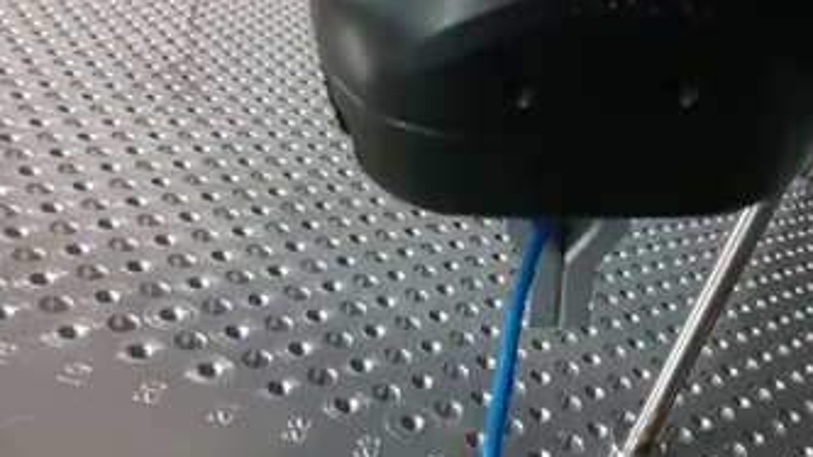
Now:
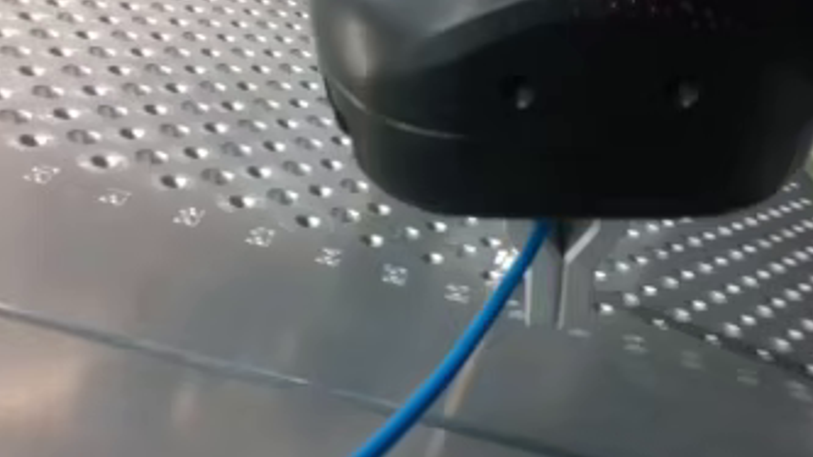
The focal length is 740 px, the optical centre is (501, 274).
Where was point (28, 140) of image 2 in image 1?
[136, 351]
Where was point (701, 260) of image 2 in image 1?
out of view
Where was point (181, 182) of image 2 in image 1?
[285, 385]
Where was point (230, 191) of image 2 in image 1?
[333, 392]
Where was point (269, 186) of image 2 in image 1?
[371, 382]
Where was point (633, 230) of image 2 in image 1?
[742, 398]
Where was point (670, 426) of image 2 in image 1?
out of view
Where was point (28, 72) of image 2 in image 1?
[134, 266]
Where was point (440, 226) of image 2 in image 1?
[543, 412]
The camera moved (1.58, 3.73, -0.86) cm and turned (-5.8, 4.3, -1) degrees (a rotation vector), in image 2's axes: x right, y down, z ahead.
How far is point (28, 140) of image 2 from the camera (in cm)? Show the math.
In image 1: (136, 351)
Lens distortion: small
Without the rotation = (136, 351) rotated by (5.8, -4.3, 1) degrees = (66, 270)
Parallax in y = 270 − 140 = 130 px
Pixels from centre = 270 − 274 = -4 px
Depth = (focal length × move down − pixels from centre × move ahead) ÷ parallax = (740 × 3.73 − (-4) × (-0.86)) ÷ 130 = (2760.2 − 3.44) ÷ 130 = 2756.76 ÷ 130 = 21.2 cm
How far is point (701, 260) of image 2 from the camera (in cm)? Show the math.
In image 1: out of view, so can't triangulate
Depth by eye ≈ 30.5 cm
